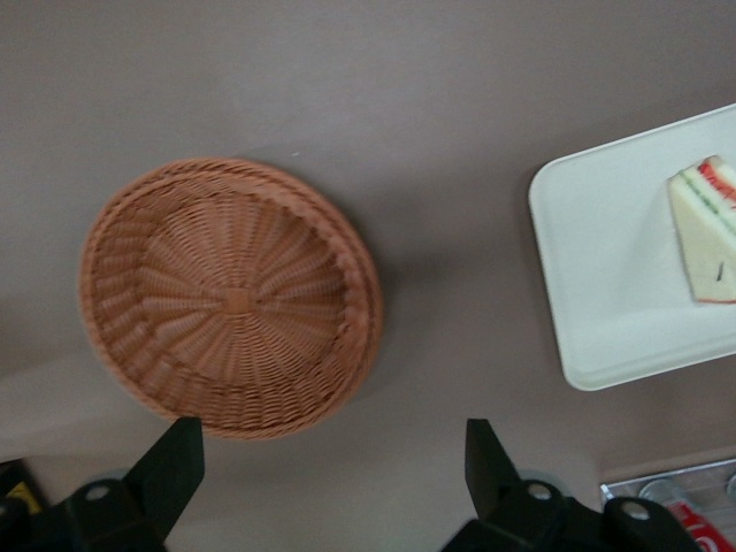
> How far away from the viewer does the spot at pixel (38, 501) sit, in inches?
About 22.3in.
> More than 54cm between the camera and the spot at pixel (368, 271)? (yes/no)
No.
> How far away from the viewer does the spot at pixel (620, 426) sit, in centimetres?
About 53.1cm.
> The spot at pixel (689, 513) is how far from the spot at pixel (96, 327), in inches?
About 26.3in.
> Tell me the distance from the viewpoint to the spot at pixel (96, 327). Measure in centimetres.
About 43.5cm.
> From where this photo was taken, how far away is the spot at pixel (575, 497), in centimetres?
About 56.6cm.
